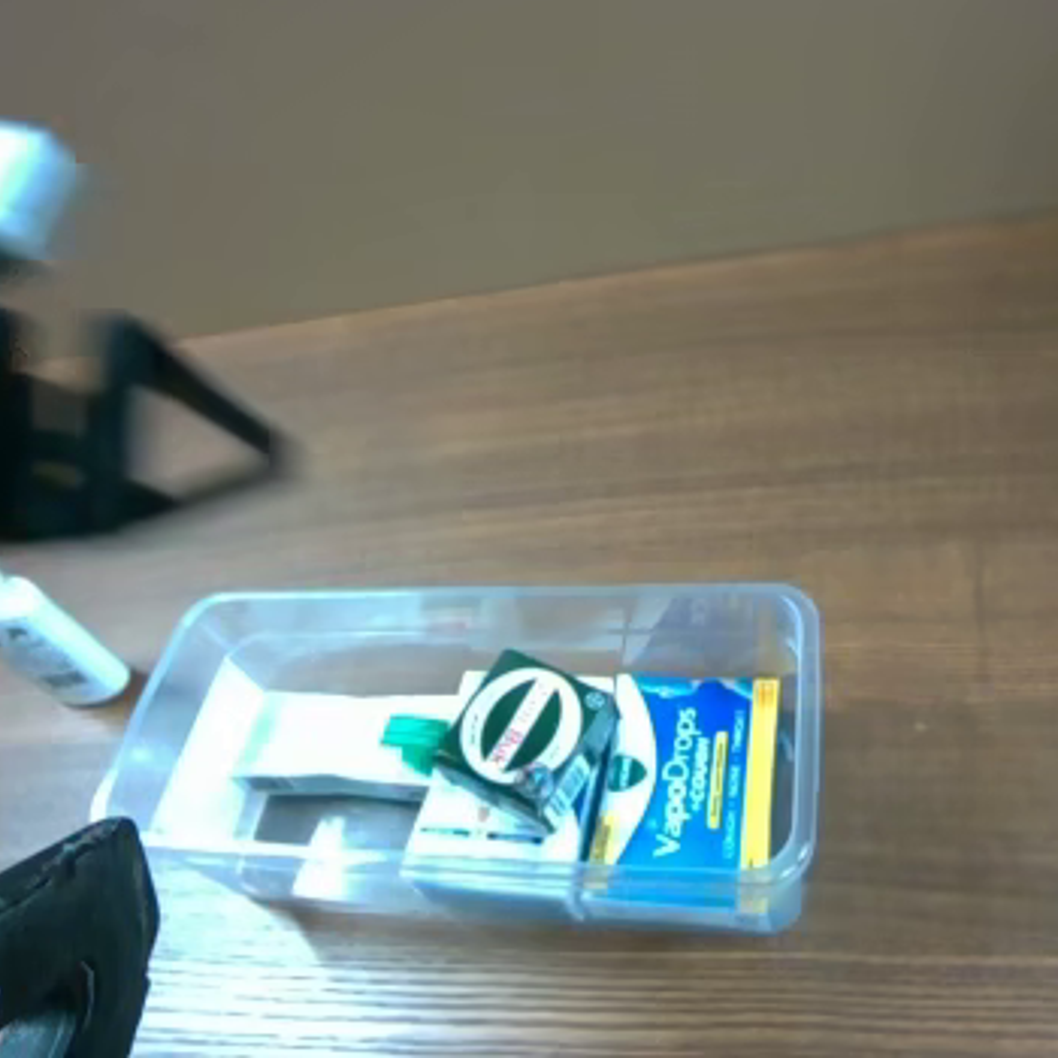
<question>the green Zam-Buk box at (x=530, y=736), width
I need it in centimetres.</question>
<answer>Close to 7 centimetres.</answer>
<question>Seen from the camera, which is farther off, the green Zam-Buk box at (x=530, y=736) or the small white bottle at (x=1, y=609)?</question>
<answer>the small white bottle</answer>
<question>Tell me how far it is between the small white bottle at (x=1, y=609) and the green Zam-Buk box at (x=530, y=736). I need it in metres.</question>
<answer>Estimated: 0.32 metres.</answer>
